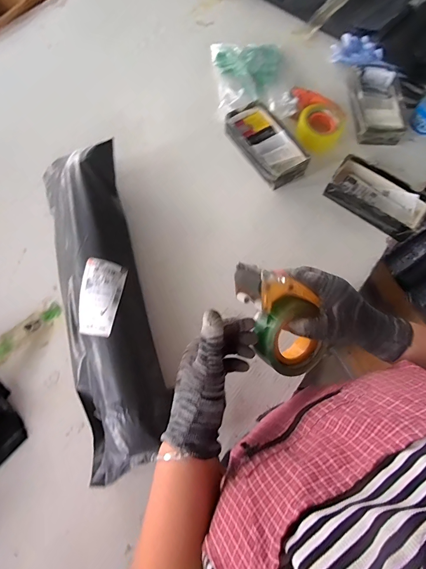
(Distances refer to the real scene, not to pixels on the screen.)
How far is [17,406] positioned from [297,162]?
0.76 meters

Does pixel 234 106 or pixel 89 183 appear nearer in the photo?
pixel 89 183

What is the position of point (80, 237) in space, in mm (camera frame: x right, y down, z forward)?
(-254, -90, 632)

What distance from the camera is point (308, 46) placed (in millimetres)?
1005

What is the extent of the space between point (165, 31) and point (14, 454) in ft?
3.83

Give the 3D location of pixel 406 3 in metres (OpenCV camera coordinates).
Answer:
(0.637, -0.921, 1.062)

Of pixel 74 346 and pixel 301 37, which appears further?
pixel 301 37

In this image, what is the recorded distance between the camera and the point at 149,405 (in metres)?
0.53

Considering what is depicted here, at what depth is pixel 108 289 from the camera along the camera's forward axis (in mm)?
577

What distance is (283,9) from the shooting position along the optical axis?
3.475ft

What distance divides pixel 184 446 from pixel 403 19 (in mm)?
1418

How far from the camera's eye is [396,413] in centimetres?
28.2

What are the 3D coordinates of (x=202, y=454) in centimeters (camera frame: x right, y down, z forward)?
(-1.0, 16.7, 32.2)

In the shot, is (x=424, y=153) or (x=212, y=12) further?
(x=212, y=12)

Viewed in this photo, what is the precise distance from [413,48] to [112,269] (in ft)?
4.01

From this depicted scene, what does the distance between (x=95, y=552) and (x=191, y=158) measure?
806 mm

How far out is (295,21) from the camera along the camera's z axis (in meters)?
1.05

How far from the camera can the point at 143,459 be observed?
50.7 cm

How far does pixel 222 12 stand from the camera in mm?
1031

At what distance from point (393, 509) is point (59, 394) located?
55.4 cm

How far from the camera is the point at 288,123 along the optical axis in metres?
0.86

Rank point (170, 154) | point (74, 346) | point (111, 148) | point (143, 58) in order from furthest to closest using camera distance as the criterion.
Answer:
point (143, 58) > point (170, 154) > point (111, 148) > point (74, 346)

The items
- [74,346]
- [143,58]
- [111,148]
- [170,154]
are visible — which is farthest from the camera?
[143,58]
